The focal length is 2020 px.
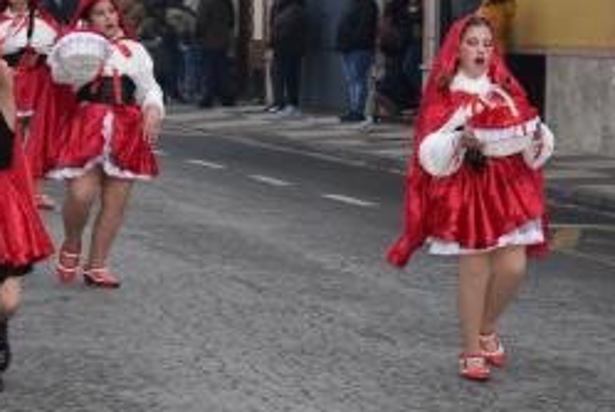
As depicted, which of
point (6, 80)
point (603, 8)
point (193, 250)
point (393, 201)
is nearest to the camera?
point (6, 80)

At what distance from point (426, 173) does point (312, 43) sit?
1997 cm

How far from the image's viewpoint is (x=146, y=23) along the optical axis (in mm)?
30106

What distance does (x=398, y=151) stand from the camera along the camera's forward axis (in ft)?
68.5

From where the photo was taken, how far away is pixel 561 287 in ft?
36.5

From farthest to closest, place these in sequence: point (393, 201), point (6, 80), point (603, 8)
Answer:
point (603, 8) → point (393, 201) → point (6, 80)

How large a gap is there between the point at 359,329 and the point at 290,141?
515 inches

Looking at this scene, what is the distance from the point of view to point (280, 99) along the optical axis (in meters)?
28.0

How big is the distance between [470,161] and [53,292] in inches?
118

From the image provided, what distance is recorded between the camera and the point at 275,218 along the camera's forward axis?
1440 cm

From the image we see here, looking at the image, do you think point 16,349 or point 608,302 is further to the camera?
point 608,302

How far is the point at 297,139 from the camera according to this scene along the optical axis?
74.4ft

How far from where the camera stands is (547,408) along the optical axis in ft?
25.2

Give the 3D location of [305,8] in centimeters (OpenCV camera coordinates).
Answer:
(-3, -268, 2743)

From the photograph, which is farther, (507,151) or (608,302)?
(608,302)

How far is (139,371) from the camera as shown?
8.30 metres

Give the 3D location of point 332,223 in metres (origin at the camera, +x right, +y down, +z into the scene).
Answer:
(0.17, 0.12, 14.19)

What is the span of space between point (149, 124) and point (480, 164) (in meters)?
2.78

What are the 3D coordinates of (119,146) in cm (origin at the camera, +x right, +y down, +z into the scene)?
(-101, -32, 1087)

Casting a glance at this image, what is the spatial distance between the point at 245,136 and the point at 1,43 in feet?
35.8

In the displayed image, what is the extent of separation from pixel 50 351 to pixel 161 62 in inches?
874

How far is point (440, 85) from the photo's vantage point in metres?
8.48
